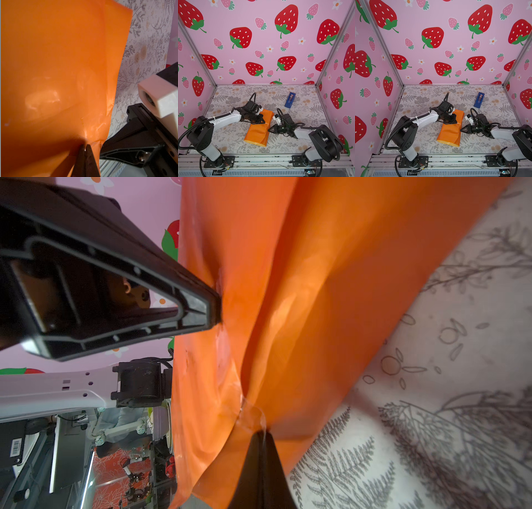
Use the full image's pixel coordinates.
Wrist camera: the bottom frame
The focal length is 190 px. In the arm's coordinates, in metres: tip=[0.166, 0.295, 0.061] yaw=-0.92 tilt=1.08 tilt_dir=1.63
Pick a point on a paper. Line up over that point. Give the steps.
Paper: pixel (317, 292)
Going straight down, the gripper lands at: (293, 436)
Gap right in the picture ≈ 0.045 m
Gap up in the picture ≈ 0.061 m
Picture right, in the arm's axes = (cos(yaw), sin(yaw)) = (cos(-0.92), sin(-0.92)) = (0.606, -0.796)
Picture up, in the arm's axes = (-sin(yaw), cos(yaw)) = (0.796, 0.606)
Move = gap right × picture right + gap up × picture up = 0.045 × (0.606, -0.796) + 0.061 × (0.796, 0.606) = (0.076, 0.001) m
New position = tip + move = (0.166, 0.295) + (0.076, 0.001) = (0.242, 0.296) m
Length of the move = √(0.076² + 0.001²) = 0.076 m
Lined up already (within 0.02 m)? 0.076 ≥ 0.02, so no
